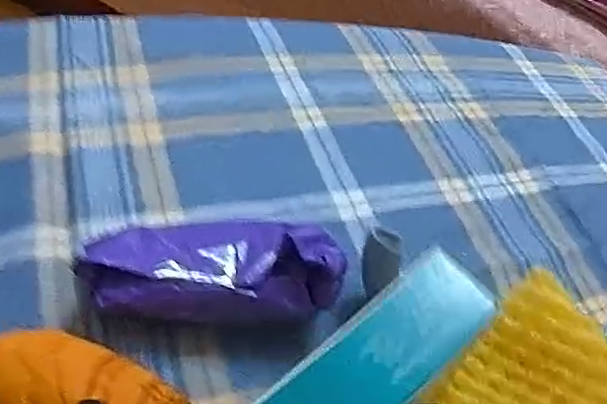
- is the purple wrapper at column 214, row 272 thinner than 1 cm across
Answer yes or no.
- no
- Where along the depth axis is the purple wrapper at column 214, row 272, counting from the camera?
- ~6.4 in
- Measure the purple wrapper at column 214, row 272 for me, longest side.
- ~2.9 in
